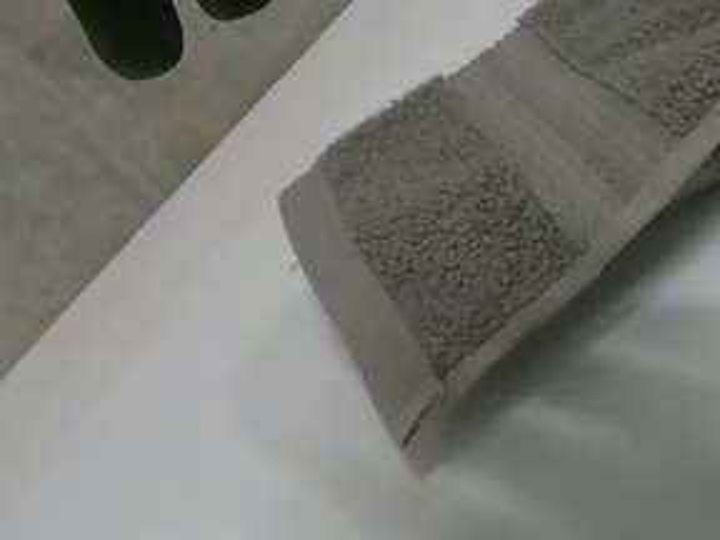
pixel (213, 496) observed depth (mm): 319
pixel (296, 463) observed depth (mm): 298
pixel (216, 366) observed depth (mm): 392
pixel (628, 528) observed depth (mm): 200
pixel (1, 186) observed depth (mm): 606
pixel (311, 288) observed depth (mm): 380
